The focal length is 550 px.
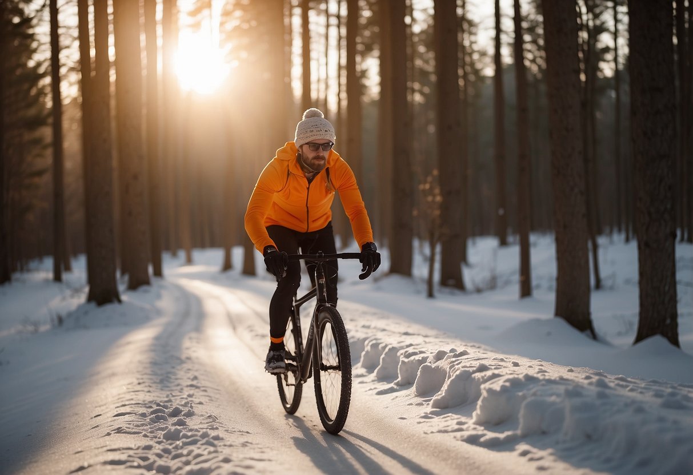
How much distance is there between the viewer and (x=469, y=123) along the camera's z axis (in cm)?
3938

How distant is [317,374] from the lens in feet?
14.9

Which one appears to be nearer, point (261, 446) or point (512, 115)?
point (261, 446)

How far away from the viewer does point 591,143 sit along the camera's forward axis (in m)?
19.1

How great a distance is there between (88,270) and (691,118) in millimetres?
23879

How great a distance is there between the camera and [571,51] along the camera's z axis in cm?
888

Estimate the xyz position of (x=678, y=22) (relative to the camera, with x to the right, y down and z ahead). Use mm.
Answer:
(12573, -8147, 20797)

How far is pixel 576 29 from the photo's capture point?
29.2 ft

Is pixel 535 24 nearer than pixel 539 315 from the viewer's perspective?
No

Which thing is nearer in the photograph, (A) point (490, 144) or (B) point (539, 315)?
(B) point (539, 315)

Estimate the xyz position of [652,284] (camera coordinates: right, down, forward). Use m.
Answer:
(4.34, 0.66, 7.79)

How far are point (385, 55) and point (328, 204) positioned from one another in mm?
17832

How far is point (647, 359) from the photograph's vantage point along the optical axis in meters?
7.17

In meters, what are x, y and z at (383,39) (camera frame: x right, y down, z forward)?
(1.42, -7.58, 21.02)

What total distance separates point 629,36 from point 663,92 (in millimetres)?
1217

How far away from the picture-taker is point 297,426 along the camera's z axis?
4707 millimetres

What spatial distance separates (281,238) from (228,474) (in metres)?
2.23

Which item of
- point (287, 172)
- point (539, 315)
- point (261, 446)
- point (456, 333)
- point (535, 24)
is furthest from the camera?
point (535, 24)

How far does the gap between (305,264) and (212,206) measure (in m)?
66.4

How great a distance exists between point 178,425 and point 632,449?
326 cm

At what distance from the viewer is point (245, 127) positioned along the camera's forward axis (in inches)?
1575

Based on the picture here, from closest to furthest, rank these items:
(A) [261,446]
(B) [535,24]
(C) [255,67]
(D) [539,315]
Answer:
(A) [261,446]
(D) [539,315]
(B) [535,24]
(C) [255,67]

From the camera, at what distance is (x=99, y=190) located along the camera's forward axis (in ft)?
43.2
